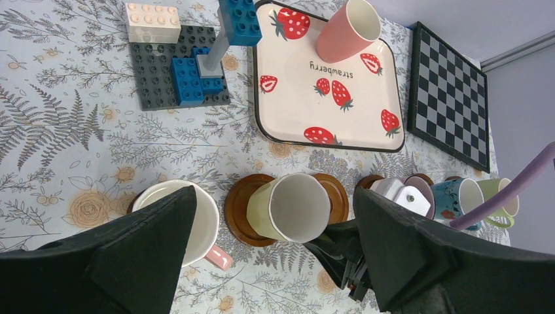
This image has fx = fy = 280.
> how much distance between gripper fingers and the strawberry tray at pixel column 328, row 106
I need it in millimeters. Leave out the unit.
423
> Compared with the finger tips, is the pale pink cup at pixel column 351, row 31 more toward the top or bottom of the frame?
top
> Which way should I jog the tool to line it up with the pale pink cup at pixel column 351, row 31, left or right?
right
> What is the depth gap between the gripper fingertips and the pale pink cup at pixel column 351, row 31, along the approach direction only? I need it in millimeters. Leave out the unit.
379
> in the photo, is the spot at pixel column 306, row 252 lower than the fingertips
yes
